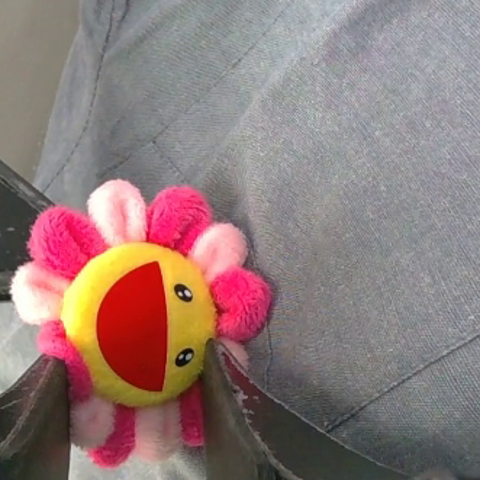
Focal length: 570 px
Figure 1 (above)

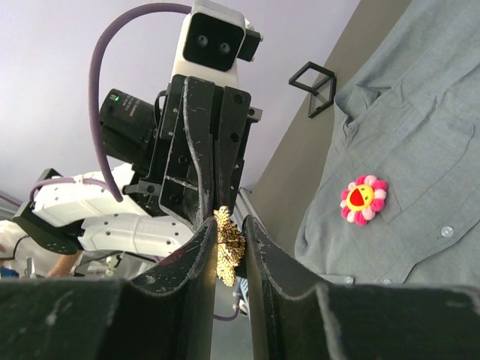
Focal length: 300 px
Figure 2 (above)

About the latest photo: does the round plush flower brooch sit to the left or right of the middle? Right
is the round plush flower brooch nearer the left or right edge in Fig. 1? Left
